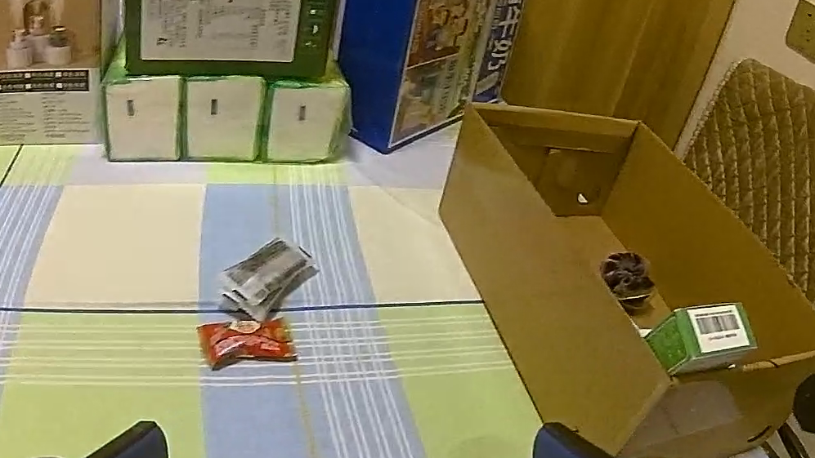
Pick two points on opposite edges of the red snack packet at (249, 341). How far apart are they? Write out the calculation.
True span ≈ 6.8 cm
Endpoints: (200, 347), (289, 338)
Span in the image = √((289 - 200)² + (347 - 338)²) = 89 px
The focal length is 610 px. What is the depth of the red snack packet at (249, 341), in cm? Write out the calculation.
Distance from the camera = focal length · true span / span in the image = 610 · 6.8 / 89 = 46.6 cm
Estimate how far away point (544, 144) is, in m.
0.580
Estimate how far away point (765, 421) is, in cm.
39.8
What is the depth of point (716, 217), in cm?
49.4
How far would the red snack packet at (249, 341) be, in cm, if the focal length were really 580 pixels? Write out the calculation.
Distance from the camera = focal length · true span / span in the image = 580 · 6.8 / 89 = 44.3 cm
